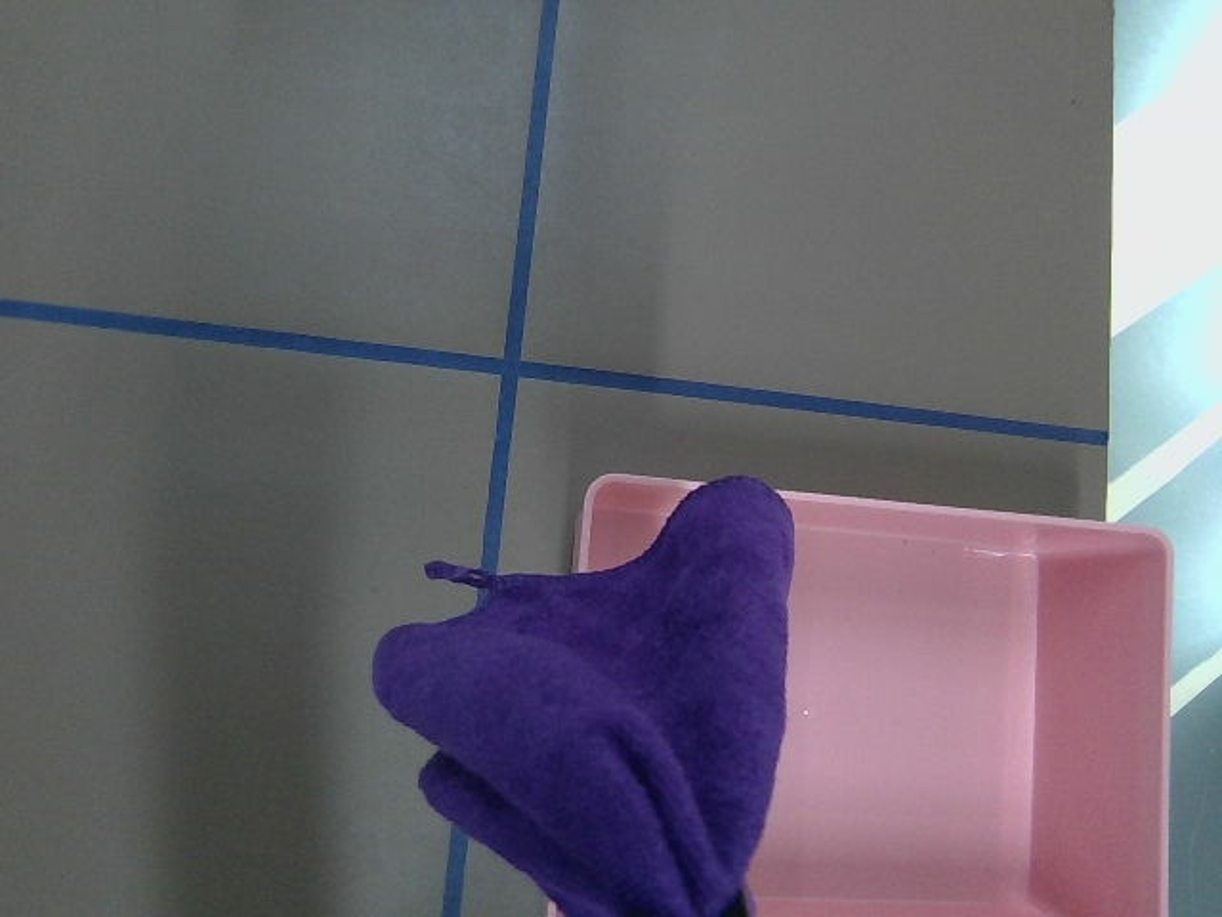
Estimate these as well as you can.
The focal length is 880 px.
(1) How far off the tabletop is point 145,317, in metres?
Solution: Approx. 0.000 meters.
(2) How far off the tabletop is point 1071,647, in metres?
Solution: Approx. 0.035 meters.
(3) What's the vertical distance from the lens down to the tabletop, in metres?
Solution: Approx. 0.528 meters.
